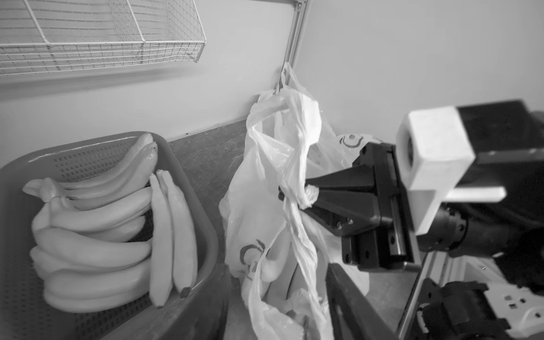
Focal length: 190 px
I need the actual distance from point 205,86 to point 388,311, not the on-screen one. Just about 73.2 cm.
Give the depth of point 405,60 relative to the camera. About 53.3 cm from the camera.
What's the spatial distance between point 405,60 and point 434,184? Around 59.8 cm.
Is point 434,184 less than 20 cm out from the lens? Yes.
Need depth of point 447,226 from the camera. About 14.7 cm from the camera.
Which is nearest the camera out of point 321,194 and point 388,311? Looks like point 321,194.
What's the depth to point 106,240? Roughly 32.6 cm.
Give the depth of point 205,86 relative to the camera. 61.0 cm or so.
